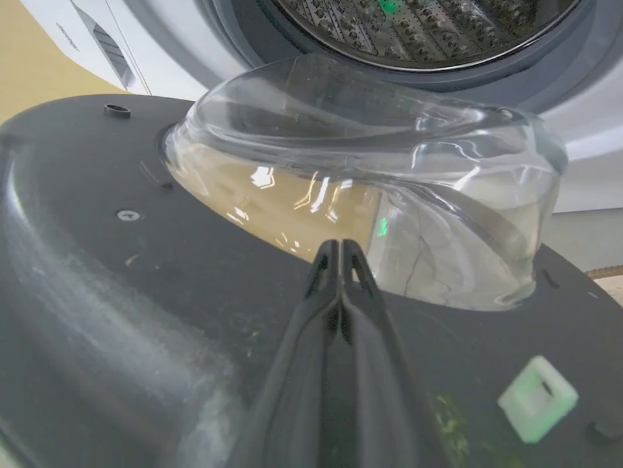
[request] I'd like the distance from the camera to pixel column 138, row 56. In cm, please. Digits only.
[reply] 36.0
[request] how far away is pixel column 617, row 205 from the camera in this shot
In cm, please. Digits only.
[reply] 43.1
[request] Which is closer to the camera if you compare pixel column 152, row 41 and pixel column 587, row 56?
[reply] pixel column 587, row 56
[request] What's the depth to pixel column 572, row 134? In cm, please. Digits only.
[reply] 31.0
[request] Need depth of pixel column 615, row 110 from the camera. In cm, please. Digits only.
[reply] 25.9
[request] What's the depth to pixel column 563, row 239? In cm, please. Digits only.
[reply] 53.3
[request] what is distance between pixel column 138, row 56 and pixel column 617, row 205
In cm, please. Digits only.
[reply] 67.1
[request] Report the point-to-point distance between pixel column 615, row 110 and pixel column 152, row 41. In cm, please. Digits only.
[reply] 44.7
